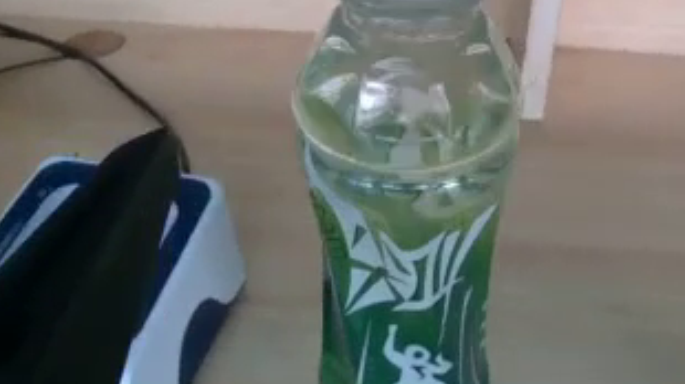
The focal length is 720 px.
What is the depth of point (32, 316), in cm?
7.9
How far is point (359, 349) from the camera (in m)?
0.252
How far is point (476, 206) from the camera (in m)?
0.212
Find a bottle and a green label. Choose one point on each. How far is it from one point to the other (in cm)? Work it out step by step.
Bottle: pixel (407, 78), depth ≈ 18.6 cm
Green label: pixel (407, 252), depth ≈ 21.3 cm
Gap across the image ≈ 4.8 cm
Depth gap = 21.3 - 18.6 = 2.7 cm
Total distance = √(gap across the image² + depth gap²) = √(4.8² + 2.7²) = 5.5 cm
